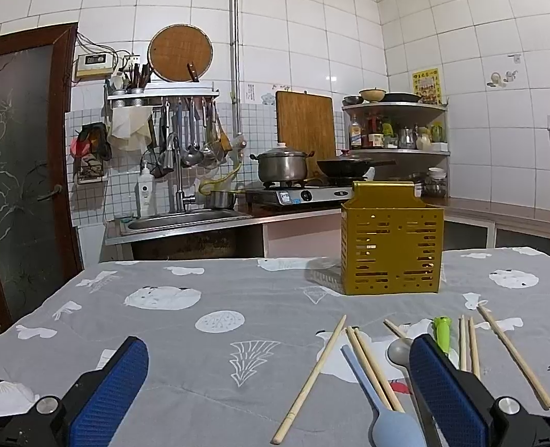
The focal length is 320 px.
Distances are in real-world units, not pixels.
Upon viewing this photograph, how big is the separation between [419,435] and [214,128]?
5.595 feet

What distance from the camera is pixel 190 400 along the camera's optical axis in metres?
0.232

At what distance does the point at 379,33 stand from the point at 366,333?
2750 millimetres

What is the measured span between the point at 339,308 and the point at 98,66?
5.423 ft

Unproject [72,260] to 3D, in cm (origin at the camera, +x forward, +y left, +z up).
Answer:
(142.8, 107.1, -17.5)

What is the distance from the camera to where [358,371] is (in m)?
0.265

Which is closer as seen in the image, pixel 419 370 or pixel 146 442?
pixel 419 370

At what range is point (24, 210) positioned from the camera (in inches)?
50.42

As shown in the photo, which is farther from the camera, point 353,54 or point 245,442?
point 353,54

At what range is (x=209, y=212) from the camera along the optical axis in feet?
4.980

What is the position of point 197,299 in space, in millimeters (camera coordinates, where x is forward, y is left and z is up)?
(452, 115, -112)

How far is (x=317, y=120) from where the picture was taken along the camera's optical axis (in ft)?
6.640

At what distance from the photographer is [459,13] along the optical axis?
1.624 meters

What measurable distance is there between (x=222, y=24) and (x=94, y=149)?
41.53 inches

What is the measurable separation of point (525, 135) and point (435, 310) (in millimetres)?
1823

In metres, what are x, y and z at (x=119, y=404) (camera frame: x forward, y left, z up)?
(0.075, 0.047, -0.053)

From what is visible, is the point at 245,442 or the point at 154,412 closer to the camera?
the point at 245,442

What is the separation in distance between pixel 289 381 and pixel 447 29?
98.43 inches

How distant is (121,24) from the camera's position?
1.369 m

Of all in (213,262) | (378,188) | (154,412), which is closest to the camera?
(154,412)

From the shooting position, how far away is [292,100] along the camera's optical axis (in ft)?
6.296

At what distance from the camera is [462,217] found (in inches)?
54.96

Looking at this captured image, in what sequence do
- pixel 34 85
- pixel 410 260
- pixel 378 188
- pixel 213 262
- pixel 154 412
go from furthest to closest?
pixel 34 85
pixel 213 262
pixel 378 188
pixel 410 260
pixel 154 412
